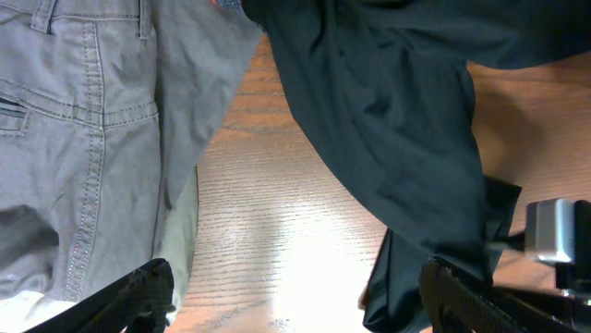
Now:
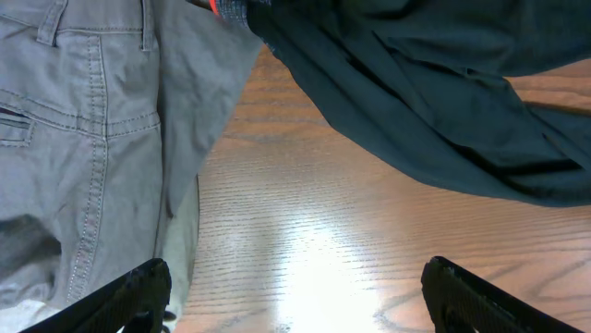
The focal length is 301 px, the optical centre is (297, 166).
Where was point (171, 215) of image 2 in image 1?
[170, 207]
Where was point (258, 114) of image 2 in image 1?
[257, 105]
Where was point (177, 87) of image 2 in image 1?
[175, 76]
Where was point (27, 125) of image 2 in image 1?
[22, 114]
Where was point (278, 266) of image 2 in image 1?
[277, 259]
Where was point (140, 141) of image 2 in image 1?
[138, 130]
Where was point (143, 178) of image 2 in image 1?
[141, 168]
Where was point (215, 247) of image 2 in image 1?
[215, 239]
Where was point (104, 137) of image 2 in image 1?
[101, 126]
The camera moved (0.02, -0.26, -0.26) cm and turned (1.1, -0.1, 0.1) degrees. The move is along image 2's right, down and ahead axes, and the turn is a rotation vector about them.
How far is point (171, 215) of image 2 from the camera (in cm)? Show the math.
In image 1: (170, 207)
Lens distortion: small
Corrected for the turn = (170, 207) rotated by (-1.1, 0.1, -0.1) degrees = (170, 213)
Shift in y = 213 - 215 = -2 px, too small to triangulate
Depth by eye: about 26.1 cm
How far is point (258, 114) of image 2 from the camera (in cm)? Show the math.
In image 1: (257, 105)
Lens distortion: small
Corrected for the turn = (257, 105) rotated by (-1.1, 0.1, -0.1) degrees = (258, 111)
Shift in y = 111 - 114 = -3 px, too small to triangulate
Depth by eye: about 28.8 cm
